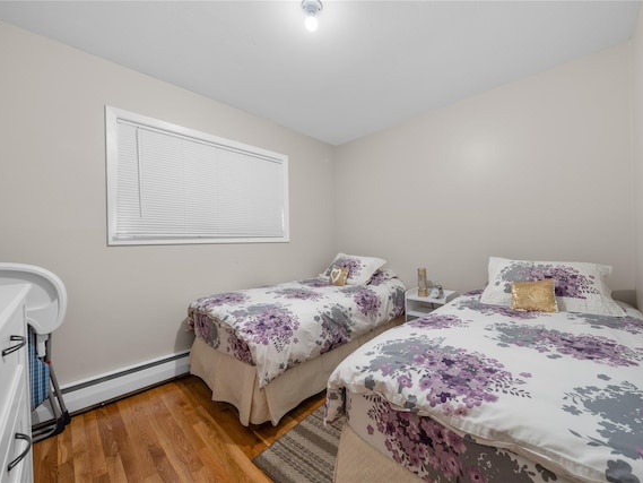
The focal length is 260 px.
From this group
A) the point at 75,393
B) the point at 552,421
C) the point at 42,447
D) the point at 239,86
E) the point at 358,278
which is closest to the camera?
the point at 552,421

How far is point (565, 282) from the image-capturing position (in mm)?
1606

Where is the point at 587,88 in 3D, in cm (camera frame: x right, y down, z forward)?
(198, -113, 184)

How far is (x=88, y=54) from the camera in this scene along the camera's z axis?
1.98 m

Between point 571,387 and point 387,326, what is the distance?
1885 mm

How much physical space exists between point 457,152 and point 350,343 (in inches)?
80.9

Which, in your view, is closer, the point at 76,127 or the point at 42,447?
the point at 42,447

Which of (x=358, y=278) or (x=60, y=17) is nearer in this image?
(x=60, y=17)

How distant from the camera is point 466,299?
1890 millimetres

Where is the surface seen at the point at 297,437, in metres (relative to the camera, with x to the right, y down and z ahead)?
(-0.13, 1.13, 1.54)

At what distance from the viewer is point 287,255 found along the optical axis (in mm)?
3112

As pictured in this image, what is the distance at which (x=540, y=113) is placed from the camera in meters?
2.04

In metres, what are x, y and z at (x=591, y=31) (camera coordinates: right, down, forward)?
(1.76, -1.37, 1.61)

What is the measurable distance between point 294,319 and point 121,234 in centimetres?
148

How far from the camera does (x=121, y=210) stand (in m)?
2.10

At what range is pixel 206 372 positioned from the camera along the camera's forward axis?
6.72ft

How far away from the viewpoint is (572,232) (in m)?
1.92

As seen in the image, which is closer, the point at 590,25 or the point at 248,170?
the point at 590,25

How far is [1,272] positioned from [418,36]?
2.82 m

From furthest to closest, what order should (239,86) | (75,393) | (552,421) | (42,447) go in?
(239,86) → (75,393) → (42,447) → (552,421)

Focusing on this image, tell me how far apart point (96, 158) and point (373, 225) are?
2588mm

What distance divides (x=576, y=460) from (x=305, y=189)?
3.06 metres

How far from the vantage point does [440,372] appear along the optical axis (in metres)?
0.91
